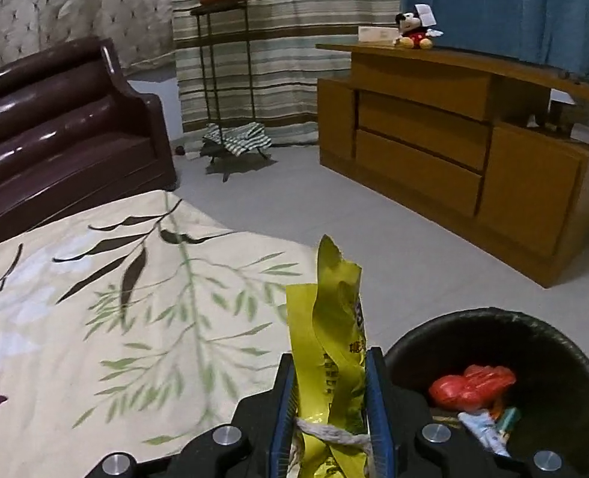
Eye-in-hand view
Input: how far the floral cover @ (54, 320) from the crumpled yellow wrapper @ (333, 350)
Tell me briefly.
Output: Estimated: 268 mm.
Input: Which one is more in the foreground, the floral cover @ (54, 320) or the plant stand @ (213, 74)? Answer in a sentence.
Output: That's the floral cover.
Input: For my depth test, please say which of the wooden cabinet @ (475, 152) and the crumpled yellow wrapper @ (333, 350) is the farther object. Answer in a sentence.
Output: The wooden cabinet sits farther back.
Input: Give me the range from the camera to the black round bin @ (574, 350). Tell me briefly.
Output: 294 mm from the camera.
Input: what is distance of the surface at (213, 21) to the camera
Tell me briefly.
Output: About 1776 mm.
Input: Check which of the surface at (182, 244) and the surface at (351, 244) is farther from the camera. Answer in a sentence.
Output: The surface at (351, 244) is farther.
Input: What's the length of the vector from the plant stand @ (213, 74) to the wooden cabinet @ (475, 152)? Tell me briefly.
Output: Roughly 1427 mm.
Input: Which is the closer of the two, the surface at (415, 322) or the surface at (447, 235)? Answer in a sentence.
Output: The surface at (415, 322) is closer.
